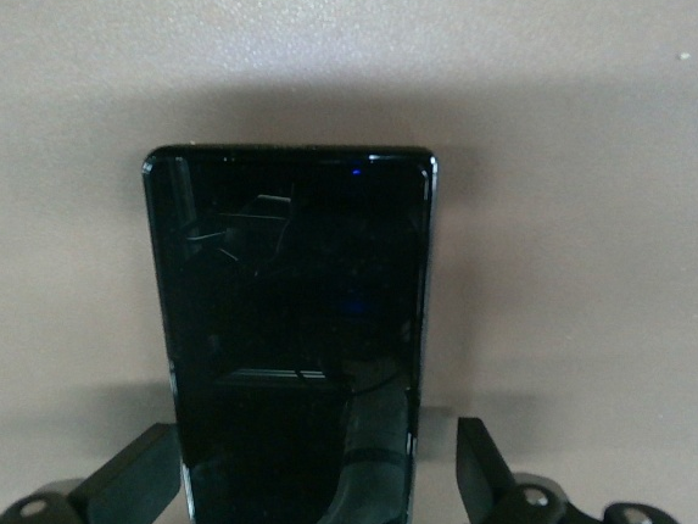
[INFO] point (300, 152) depth: 10.5 centimeters
[INFO] depth at point (439, 210): 12.5 centimeters
[INFO] farther one between point (94, 405) and point (55, 193): point (94, 405)
[INFO] est. distance point (106, 383) to point (472, 310): 11.5 centimeters
